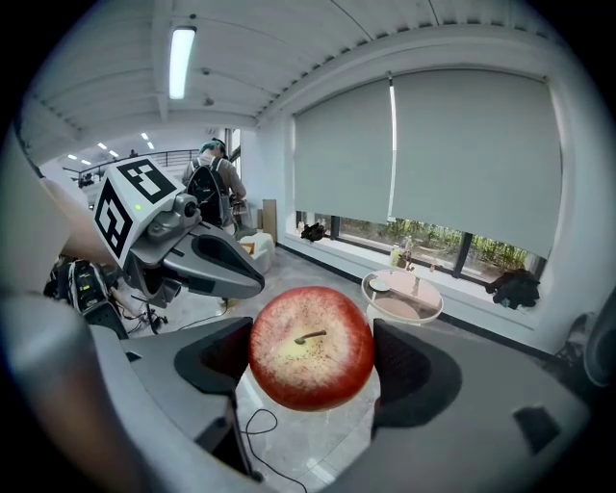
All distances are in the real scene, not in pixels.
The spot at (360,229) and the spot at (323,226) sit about 0.78 m from each other.
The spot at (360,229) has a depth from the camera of 2.27 m.
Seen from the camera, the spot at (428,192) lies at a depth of 1.25 m.
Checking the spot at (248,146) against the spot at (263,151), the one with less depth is the spot at (263,151).
